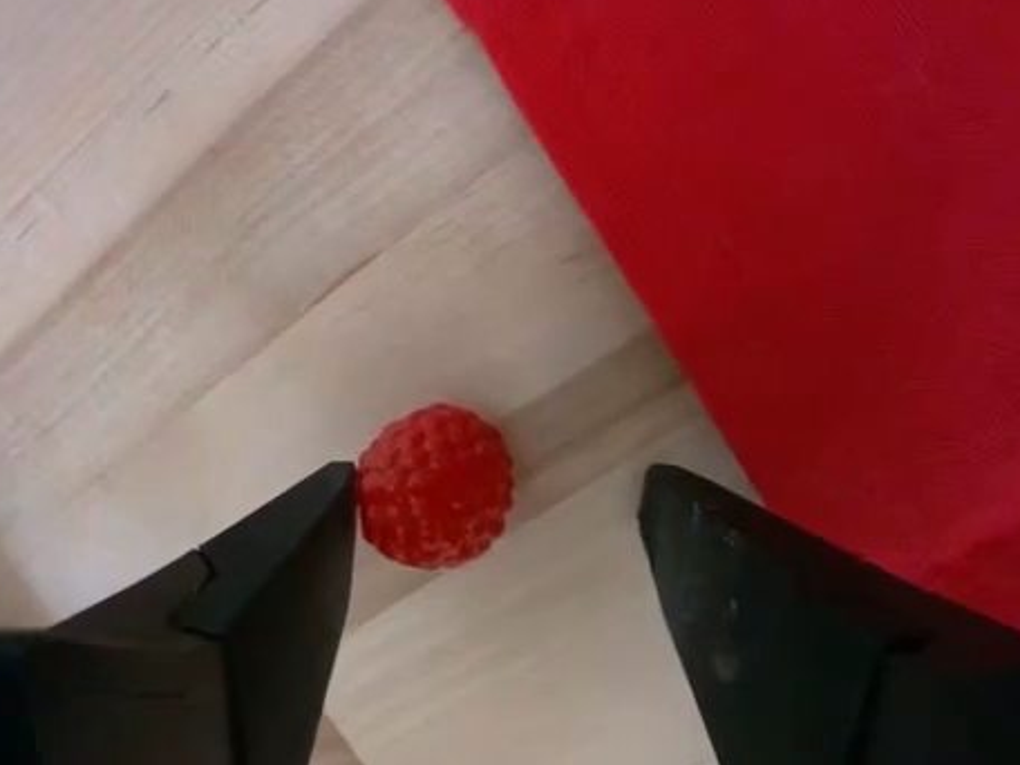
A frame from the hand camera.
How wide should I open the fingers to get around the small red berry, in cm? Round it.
2 centimetres
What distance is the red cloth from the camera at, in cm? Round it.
9 centimetres
